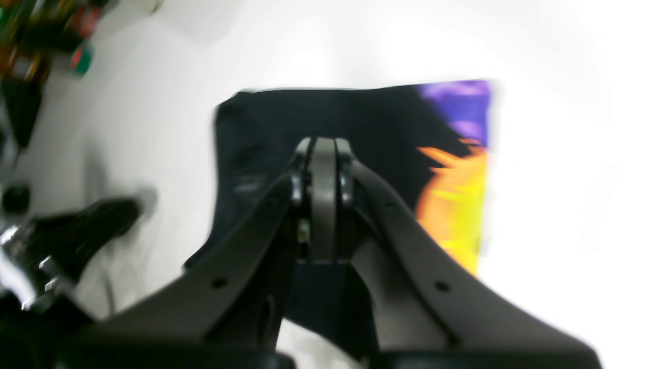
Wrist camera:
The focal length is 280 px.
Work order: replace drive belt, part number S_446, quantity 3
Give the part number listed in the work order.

The part number is S_446.

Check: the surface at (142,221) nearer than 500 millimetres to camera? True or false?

True.

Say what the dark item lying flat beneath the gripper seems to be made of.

Fabric

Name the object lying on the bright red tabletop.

The tabletop is white, not red, and a dark piece of cloth lies on it.

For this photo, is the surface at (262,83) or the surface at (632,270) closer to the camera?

surface at (632,270)

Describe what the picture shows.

A black gripper reaches over a crumpled black cloth with purple, orange and yellow parts on a white surface, with blurry dark equipment at the left.

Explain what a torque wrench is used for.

A torque wrench is used to tighten a bolt or nut to a specific torque.

